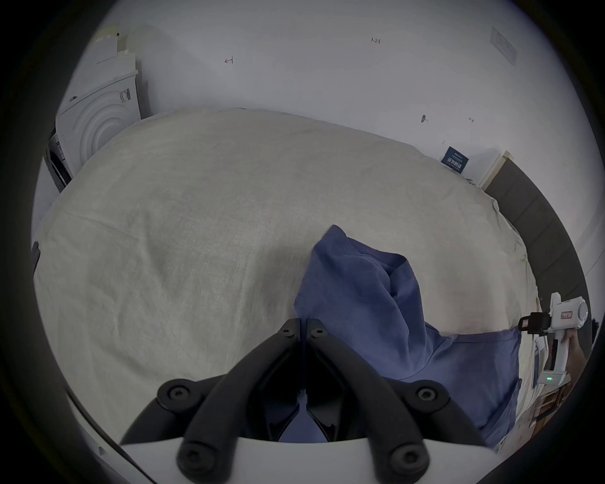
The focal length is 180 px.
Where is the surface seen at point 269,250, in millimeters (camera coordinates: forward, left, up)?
(226, 43, -11)

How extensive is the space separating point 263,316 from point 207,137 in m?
0.497

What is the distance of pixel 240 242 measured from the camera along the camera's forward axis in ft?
0.744

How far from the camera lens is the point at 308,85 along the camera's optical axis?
0.605 metres

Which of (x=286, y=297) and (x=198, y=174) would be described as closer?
(x=286, y=297)

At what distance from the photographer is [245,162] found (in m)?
0.337

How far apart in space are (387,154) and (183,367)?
0.724 meters

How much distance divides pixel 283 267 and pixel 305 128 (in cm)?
53.4

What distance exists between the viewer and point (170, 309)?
16.0 cm

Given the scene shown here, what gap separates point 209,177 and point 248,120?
1.293ft

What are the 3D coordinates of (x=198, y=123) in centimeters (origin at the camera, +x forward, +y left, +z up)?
(47.6, 37.5, 42.9)

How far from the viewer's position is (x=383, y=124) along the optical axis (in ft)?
2.263

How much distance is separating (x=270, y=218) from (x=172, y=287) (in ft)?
0.536

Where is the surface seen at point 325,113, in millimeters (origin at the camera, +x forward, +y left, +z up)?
(704, -106, 615)

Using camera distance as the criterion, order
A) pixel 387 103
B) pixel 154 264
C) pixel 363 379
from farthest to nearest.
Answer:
pixel 387 103
pixel 154 264
pixel 363 379

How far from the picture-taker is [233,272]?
0.202 meters

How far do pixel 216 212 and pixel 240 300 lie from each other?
0.142m

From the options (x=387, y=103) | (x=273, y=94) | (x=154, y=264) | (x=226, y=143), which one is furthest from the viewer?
(x=273, y=94)

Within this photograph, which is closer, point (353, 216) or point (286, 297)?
point (286, 297)

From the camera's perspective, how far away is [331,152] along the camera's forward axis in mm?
432

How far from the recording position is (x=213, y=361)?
14.1cm

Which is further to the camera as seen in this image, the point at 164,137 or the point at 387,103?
the point at 387,103

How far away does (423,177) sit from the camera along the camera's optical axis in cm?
48.7
